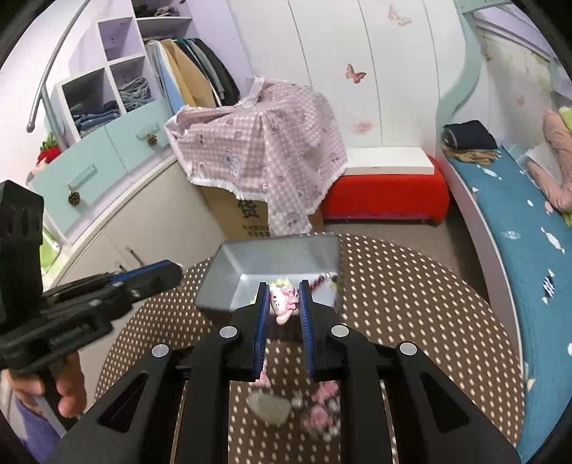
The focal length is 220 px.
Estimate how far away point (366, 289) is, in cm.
24.1
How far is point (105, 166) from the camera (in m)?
0.62
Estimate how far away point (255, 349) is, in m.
0.07
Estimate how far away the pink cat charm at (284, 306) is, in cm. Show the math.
Physical size ~ 2.2 cm
Opposite edges: (283, 286), (286, 322)
Apparent size = sqrt((286 - 283)**2 + (322 - 286)**2) = 36 px
Distance = focal length * physical size / apparent size = 220 * 2.2 / 36 = 13.4 cm
